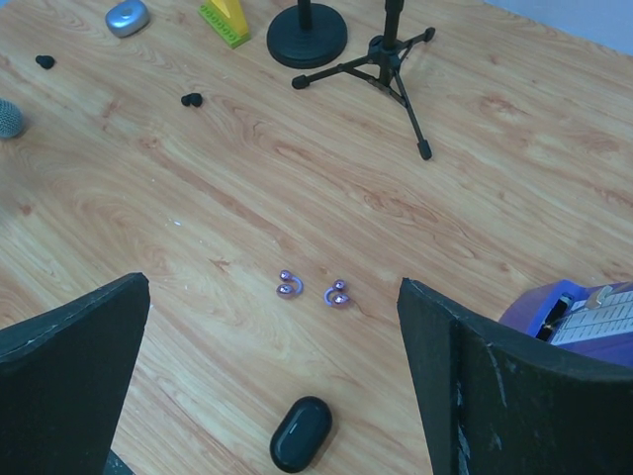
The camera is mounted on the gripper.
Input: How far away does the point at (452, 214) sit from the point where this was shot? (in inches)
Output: 18.4
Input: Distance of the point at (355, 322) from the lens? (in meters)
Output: 0.426
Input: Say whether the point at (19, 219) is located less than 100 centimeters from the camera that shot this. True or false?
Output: true
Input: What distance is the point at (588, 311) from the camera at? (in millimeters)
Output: 321
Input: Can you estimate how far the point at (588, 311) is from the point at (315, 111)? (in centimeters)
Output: 36.0
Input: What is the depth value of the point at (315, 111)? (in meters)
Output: 0.532
